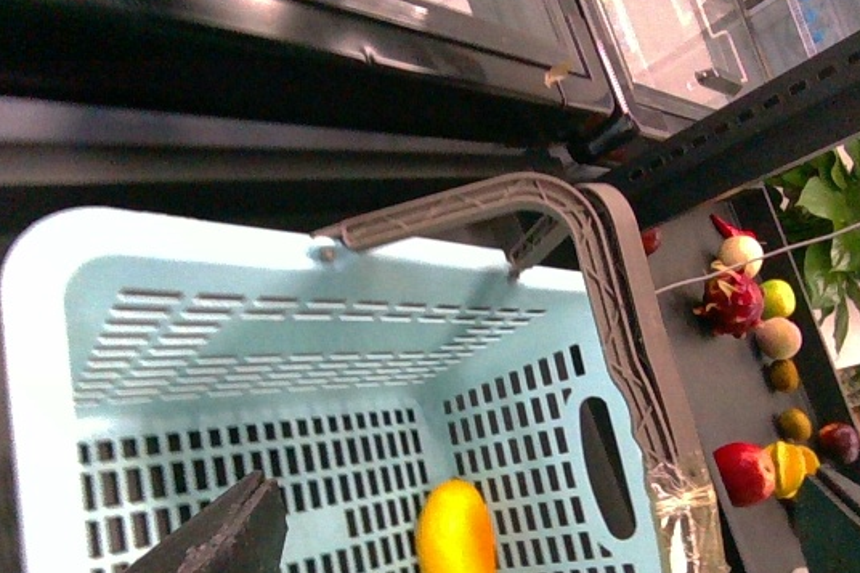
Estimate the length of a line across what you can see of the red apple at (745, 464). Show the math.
Real size ≈ 8.7 cm
Edge pixels: (737, 443), (759, 500)
Size in the image = √((759 - 737)² + (500 - 443)²) = 61 px
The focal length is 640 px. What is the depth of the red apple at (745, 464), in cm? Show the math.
Distance = focal length · real size / size in the image = 640 · 8.7 / 61 = 91.3 cm
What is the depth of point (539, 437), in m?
0.51
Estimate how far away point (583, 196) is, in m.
0.27
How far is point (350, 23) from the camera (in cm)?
43.1
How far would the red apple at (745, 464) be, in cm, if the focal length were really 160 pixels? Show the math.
Distance = focal length · real size / size in the image = 160 · 8.7 / 61 = 22.8 cm
